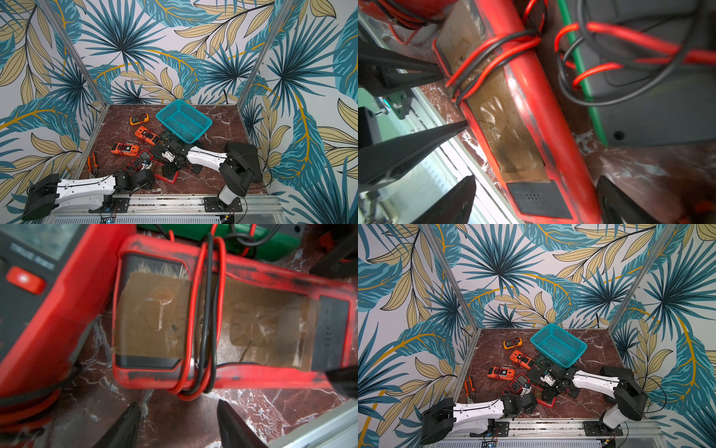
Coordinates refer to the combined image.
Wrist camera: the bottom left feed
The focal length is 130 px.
Is the red taped multimeter at 154,321 rightward of where the gripper currently is? -> no
Give me the range from the camera to the red taped multimeter at 154,321. Give it in meters. Roughly is fine. Tell me briefly. -> Depth: 0.07 metres.
